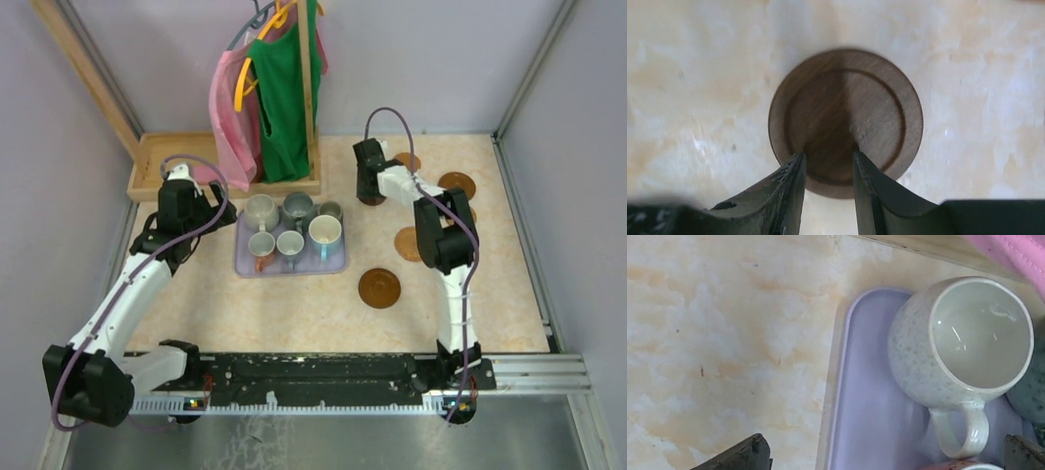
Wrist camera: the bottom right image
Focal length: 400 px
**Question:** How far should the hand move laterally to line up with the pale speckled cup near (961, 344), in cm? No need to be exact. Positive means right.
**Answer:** 6

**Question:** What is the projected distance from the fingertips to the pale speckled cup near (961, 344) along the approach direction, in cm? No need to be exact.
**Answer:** 16

